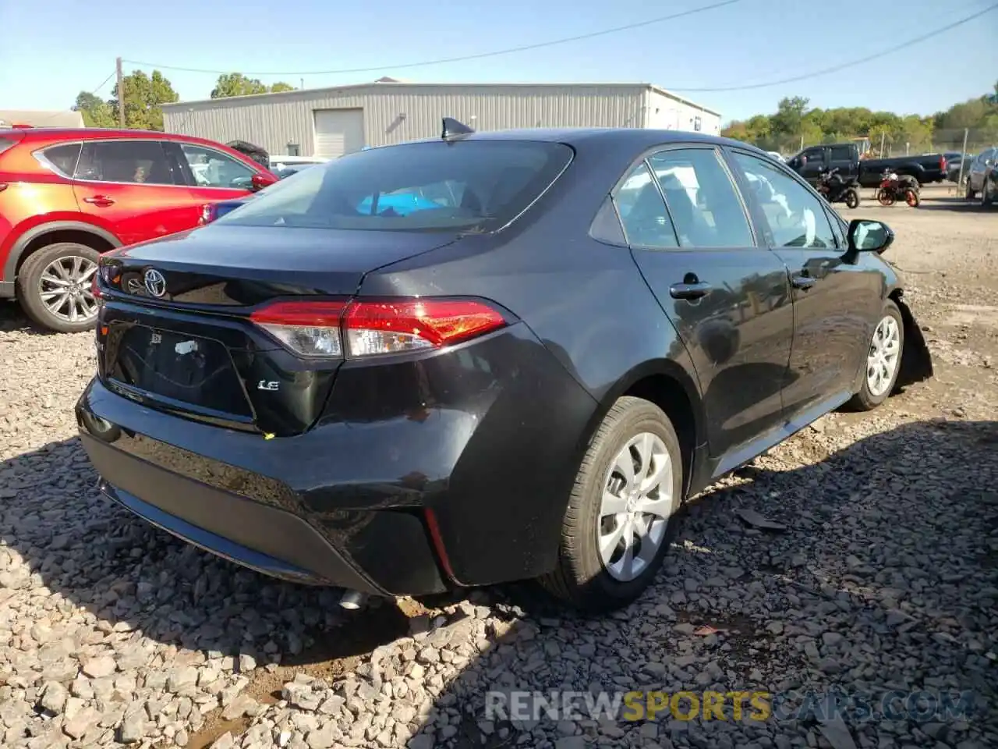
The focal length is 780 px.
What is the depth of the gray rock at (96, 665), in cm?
245.7
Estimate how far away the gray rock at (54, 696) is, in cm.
231.6
